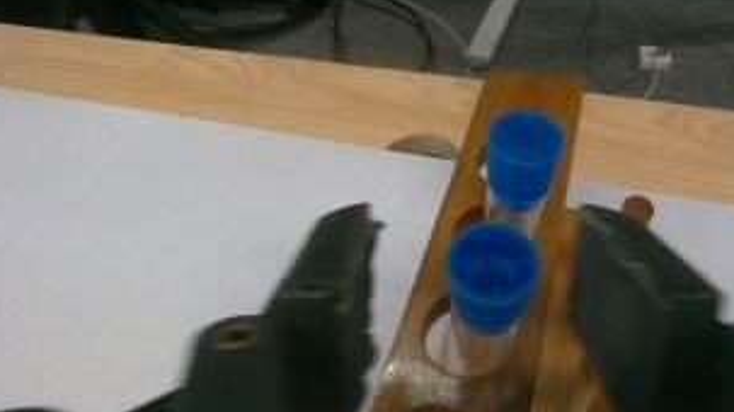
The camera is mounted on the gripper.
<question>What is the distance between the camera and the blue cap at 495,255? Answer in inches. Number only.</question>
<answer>3.9</answer>
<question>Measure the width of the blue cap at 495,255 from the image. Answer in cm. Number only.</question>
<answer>1.5</answer>
